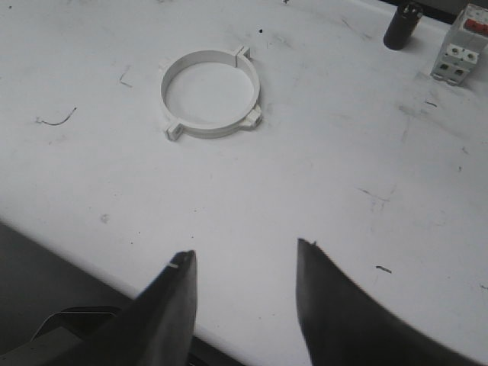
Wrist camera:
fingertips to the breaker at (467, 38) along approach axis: 35.3 cm
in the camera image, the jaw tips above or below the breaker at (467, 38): below
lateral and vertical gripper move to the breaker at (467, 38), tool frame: right by 24.6 cm; up by 6.5 cm
